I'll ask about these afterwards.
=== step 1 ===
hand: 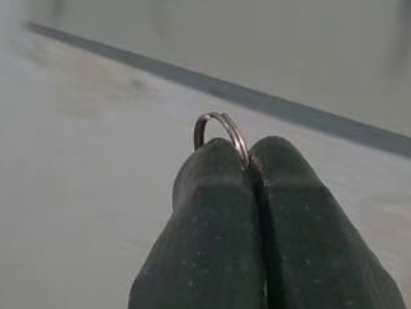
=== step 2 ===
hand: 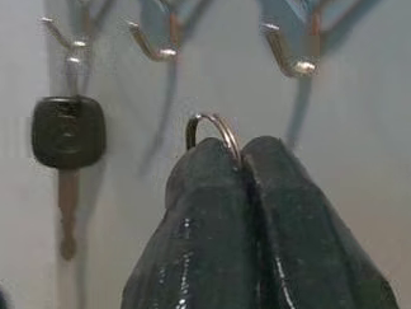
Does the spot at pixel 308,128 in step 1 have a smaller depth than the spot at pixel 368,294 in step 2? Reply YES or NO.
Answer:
NO
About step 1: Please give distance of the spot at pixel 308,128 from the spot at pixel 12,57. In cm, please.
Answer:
20.7
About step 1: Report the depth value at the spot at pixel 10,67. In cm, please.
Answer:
34.4
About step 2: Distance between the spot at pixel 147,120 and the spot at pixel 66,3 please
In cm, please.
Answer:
8.0
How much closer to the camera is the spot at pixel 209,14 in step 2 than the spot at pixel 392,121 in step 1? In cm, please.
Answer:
5.5
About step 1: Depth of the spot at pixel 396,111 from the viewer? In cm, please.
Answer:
22.4
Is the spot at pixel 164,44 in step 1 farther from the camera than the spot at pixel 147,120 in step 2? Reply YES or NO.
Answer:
YES
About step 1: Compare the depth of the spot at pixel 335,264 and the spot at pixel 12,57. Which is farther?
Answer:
spot at pixel 12,57
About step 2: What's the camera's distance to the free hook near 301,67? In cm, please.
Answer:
14.8
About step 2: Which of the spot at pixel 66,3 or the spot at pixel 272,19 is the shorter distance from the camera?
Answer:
spot at pixel 272,19
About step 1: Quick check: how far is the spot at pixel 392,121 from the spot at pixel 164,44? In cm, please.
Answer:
12.2
